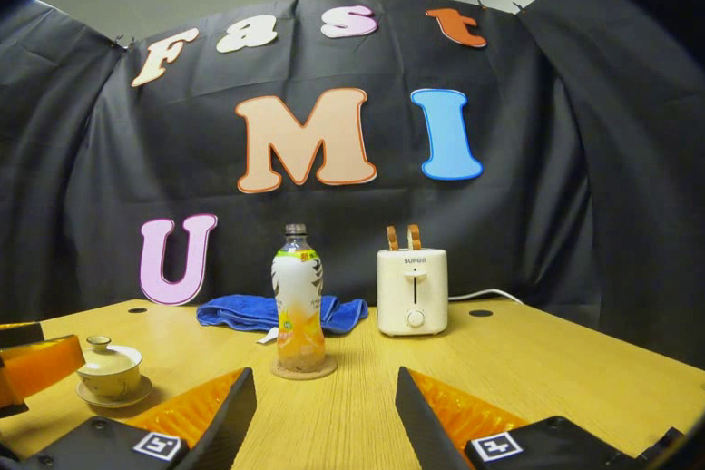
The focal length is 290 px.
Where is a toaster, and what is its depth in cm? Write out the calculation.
Pixel: (413, 292)
Edge pixels: (376, 280), (447, 280)
Span in pixels = 447 - 376 = 71 px
True span ≈ 12.1 cm
Depth = focal length × true span / span in pixels = 290 × 12.1 / 71 = 49.4 cm
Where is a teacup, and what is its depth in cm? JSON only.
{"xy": [111, 366], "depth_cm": 20.6}
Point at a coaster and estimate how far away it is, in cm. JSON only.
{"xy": [304, 368], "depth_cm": 35.3}
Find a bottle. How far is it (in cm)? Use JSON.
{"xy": [297, 302], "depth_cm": 34.4}
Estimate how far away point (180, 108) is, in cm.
77.6
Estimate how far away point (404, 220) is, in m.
0.70
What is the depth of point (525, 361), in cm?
30.3
